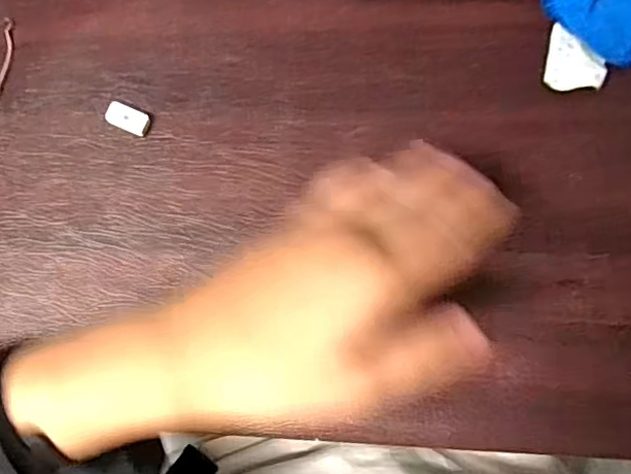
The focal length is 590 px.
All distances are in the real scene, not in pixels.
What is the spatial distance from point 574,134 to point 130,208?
25.2 centimetres

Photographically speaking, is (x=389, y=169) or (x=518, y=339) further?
(x=518, y=339)

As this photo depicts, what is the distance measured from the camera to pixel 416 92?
14.34 inches

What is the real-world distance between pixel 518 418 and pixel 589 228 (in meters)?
0.108

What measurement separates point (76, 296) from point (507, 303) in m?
0.244

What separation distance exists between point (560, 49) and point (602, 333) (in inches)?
6.23

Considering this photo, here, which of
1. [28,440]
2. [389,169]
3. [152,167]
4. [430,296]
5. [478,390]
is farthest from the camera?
[152,167]

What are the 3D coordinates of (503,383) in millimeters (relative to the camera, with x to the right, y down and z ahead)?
(99, 80, 327)

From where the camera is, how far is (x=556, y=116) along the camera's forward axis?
14.12 inches

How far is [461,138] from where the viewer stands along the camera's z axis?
36.1cm

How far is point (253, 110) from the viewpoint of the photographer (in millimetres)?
360

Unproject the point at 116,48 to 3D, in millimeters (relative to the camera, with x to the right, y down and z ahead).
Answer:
(-125, -116, 374)

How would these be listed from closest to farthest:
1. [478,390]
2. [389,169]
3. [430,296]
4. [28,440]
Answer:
[28,440] → [430,296] → [389,169] → [478,390]

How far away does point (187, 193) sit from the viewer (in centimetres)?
35.1

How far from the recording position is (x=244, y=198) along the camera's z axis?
1.144 ft

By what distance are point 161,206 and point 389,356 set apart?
7.22 inches

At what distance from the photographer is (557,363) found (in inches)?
13.07

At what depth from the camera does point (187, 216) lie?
0.347 metres

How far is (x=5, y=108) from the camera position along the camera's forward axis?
1.196 ft

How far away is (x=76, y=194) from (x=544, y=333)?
278 mm

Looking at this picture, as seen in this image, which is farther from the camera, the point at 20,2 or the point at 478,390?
the point at 20,2

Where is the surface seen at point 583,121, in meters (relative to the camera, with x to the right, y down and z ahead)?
(0.143, -0.060, 0.358)

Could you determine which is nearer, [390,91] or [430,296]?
[430,296]
